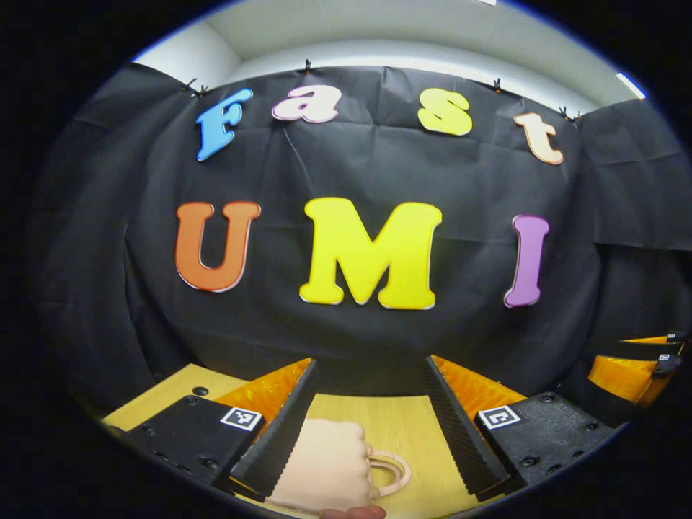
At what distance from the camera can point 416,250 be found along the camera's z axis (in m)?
0.516

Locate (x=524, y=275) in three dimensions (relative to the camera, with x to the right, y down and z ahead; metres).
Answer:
(0.486, 0.050, 0.486)

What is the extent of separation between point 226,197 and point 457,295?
681 mm

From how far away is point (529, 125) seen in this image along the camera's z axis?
0.461 m

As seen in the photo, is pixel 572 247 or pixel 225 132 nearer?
pixel 572 247

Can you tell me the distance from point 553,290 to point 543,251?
14.8 cm

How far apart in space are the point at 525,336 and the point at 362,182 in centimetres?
68.0

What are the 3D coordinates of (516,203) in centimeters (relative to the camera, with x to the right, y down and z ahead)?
(47.0, -18.4, 49.1)

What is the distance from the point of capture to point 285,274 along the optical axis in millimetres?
543

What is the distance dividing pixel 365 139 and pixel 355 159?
0.077 metres

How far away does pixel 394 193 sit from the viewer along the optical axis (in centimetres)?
52.0

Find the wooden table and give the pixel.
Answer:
[414, 432]

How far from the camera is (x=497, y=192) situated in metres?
0.499

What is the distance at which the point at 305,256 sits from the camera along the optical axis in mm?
539

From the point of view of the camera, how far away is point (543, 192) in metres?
0.470

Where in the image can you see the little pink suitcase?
(324, 468)

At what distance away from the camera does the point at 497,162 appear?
1.625ft
